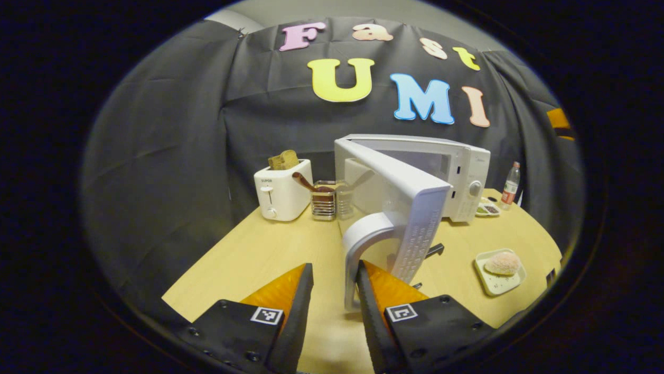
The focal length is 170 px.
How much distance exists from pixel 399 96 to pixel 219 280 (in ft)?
3.560

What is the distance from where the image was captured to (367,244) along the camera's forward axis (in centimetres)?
11.4

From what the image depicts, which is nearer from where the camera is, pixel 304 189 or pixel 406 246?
pixel 406 246

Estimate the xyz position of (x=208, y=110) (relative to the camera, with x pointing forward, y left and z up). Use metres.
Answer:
(0.597, 0.621, 0.445)

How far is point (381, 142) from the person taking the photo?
394 mm

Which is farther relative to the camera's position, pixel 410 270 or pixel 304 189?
pixel 304 189

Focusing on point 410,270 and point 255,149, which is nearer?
point 410,270

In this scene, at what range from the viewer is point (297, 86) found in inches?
27.85

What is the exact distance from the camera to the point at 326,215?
0.525m

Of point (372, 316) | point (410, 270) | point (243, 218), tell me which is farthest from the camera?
point (243, 218)

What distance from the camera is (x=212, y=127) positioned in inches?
25.73

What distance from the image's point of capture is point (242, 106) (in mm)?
712

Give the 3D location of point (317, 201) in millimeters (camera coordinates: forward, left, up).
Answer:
(515, 45, -51)

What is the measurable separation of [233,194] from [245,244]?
580 mm

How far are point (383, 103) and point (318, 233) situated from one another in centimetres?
75.6

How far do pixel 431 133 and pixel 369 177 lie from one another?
853 mm

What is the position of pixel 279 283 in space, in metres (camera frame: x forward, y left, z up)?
(0.097, 0.037, -0.077)

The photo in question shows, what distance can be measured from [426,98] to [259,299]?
3.427 ft

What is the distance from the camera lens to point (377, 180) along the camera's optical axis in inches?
5.72

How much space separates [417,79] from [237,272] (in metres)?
1.193

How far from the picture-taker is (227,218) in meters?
0.806

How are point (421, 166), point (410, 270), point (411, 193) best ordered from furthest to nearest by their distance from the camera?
point (421, 166) → point (410, 270) → point (411, 193)

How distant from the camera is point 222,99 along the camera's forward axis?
26.13 inches
